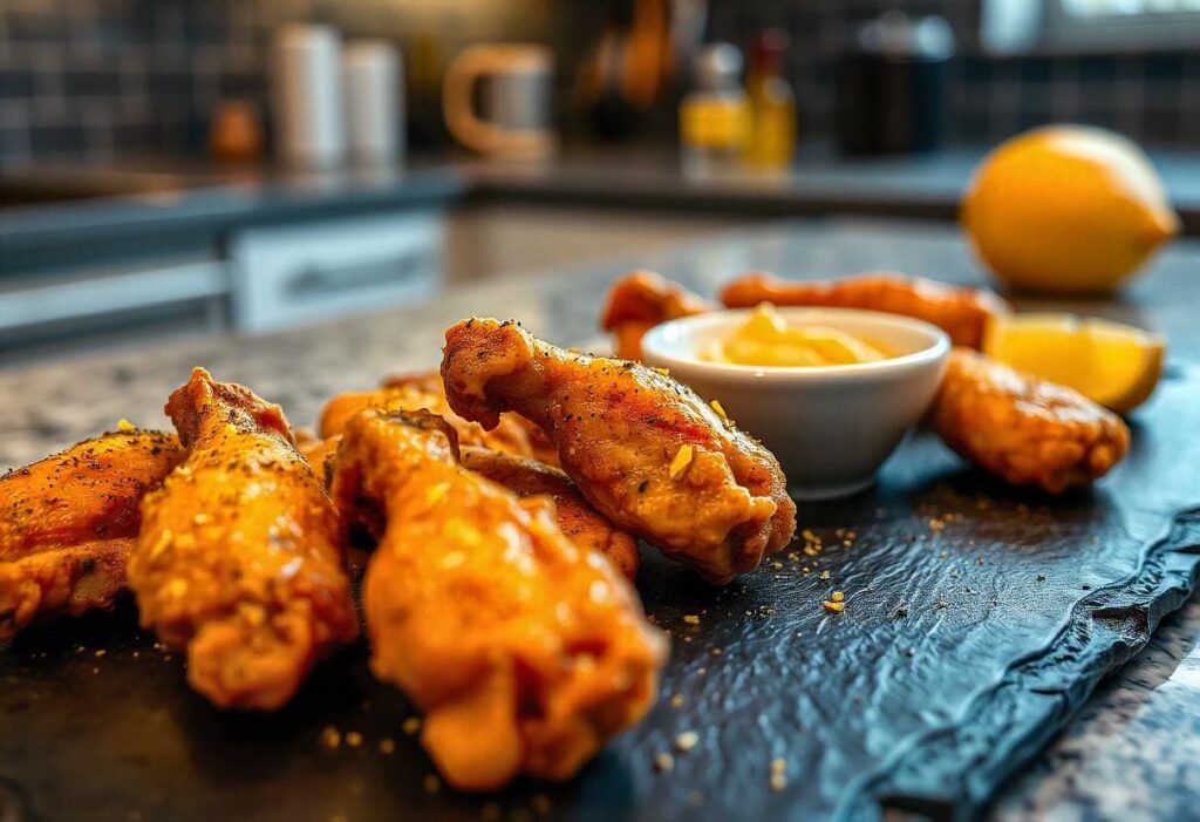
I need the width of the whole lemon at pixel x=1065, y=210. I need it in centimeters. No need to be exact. 7 centimeters
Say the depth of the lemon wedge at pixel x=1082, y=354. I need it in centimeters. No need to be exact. 63 centimeters
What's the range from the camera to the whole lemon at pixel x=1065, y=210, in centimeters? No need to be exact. 82 centimeters
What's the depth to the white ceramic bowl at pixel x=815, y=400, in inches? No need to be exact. 22 inches
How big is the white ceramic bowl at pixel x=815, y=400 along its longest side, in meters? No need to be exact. 0.09 meters
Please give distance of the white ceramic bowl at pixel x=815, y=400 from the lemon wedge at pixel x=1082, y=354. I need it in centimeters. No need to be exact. 13 centimeters
